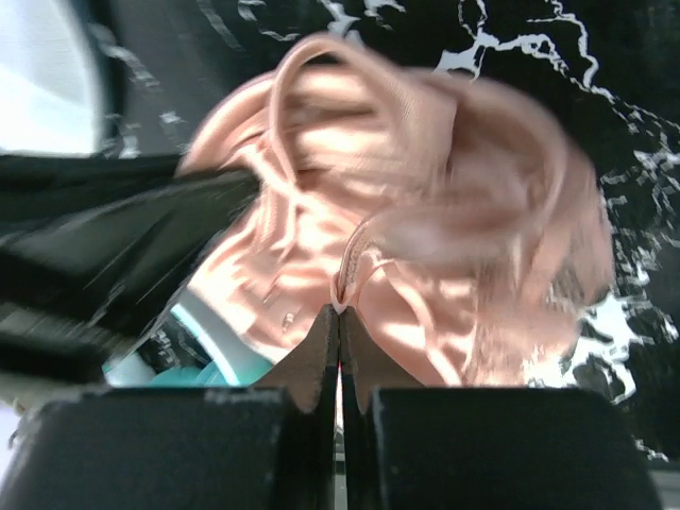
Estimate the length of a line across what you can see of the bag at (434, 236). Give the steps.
Actual size ≈ 16.5 cm
Edges: (180, 164), (606, 285)
Apparent size = sqrt((606 - 180)^2 + (285 - 164)^2) = 443 px
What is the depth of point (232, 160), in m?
0.151
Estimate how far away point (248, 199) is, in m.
0.163
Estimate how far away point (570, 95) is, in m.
0.126
